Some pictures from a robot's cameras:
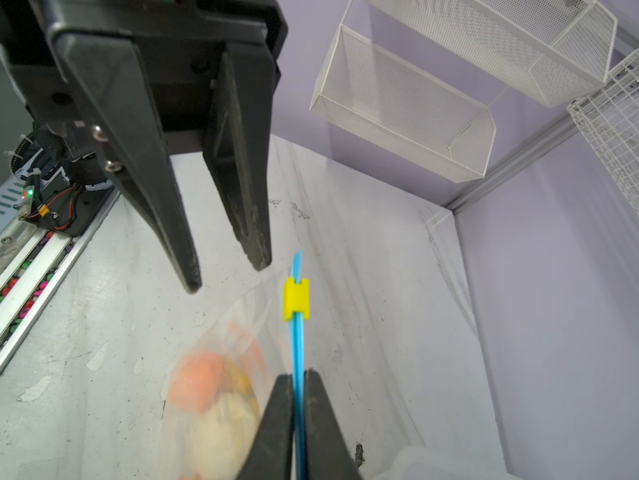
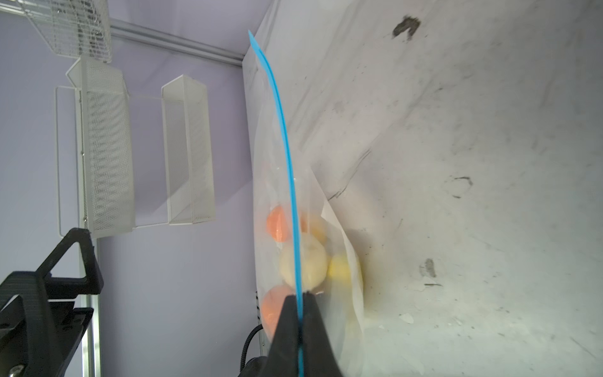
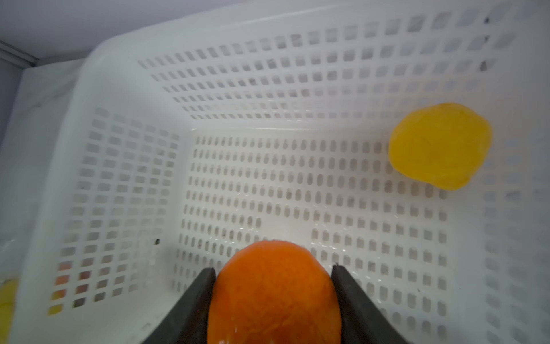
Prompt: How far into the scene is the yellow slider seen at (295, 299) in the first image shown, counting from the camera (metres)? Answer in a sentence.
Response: The z-distance from the camera to the yellow slider seen at (295, 299) in the first image shown is 0.096 m.

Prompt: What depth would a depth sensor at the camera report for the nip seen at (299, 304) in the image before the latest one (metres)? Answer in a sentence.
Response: The nip seen at (299, 304) in the image before the latest one sits 0.085 m from the camera.

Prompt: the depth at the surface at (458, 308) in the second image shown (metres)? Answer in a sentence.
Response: The scene depth at the surface at (458, 308) in the second image shown is 0.211 m.

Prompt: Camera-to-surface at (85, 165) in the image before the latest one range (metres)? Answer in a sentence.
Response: Looking through the camera, the surface at (85, 165) in the image before the latest one is about 0.379 m away.

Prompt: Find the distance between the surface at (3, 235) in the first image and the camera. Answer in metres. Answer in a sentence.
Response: From where the picture was taken, the surface at (3, 235) in the first image is about 0.310 m away.

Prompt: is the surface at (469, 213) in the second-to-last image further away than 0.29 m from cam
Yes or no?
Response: No

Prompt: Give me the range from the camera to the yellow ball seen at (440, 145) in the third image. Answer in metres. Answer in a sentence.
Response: The yellow ball seen at (440, 145) in the third image appears at a camera distance of 0.121 m.

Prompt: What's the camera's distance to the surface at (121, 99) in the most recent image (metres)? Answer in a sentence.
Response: The surface at (121, 99) in the most recent image is at a depth of 0.179 m.

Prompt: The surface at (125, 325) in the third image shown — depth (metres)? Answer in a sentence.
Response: From the lens, the surface at (125, 325) in the third image shown is about 0.197 m away.

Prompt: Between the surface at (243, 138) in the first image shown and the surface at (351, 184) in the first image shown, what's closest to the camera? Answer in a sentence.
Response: Between the surface at (243, 138) in the first image shown and the surface at (351, 184) in the first image shown, the one more in the foreground is the surface at (243, 138) in the first image shown.

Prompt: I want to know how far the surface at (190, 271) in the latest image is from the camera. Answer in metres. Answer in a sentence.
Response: The surface at (190, 271) in the latest image has a depth from the camera of 0.221 m.

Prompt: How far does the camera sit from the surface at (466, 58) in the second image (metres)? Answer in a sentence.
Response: The distance from the camera to the surface at (466, 58) in the second image comes out to 0.189 m.

